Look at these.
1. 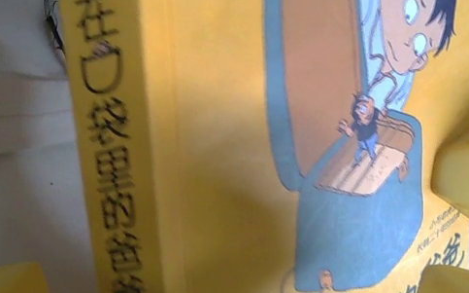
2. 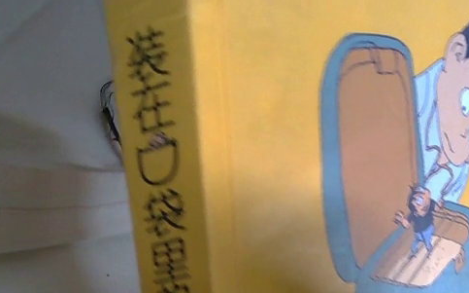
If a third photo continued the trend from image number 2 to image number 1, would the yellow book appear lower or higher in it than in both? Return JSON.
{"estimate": "higher"}
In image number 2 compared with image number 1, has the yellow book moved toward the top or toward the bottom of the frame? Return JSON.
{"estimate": "toward the bottom"}
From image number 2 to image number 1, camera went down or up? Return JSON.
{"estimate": "down"}
